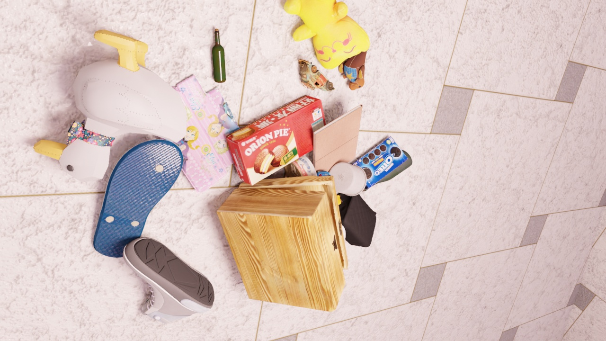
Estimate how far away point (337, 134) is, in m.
1.082
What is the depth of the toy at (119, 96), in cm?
75.8
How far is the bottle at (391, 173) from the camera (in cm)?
124.8
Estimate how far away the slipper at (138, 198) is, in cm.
87.6
